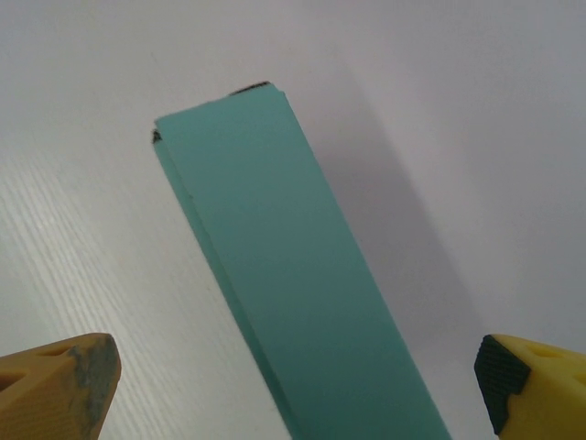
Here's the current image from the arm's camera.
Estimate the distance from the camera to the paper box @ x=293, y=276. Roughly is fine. 10 centimeters
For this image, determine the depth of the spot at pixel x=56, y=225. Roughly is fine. 20 centimeters
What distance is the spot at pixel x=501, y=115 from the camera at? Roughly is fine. 23 centimeters
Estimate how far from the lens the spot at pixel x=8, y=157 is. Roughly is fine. 21 centimeters
